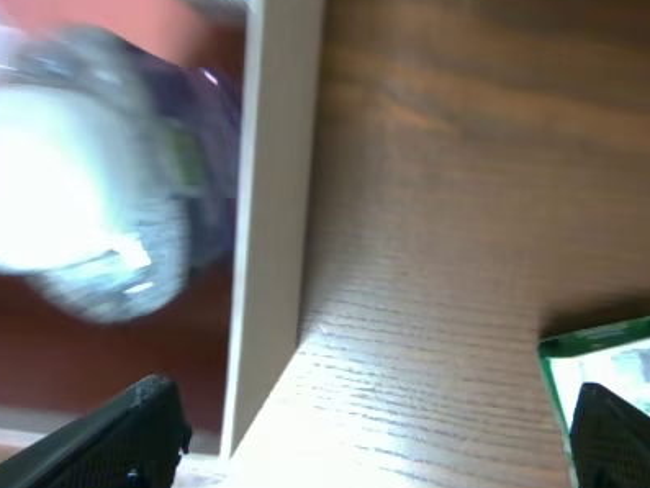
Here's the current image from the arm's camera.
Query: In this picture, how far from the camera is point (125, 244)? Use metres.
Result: The z-distance from the camera to point (125, 244) is 0.141 m.
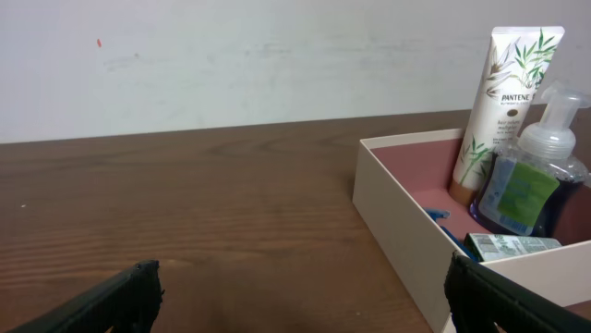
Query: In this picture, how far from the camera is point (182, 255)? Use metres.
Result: The z-distance from the camera to point (182, 255) is 0.323 m.
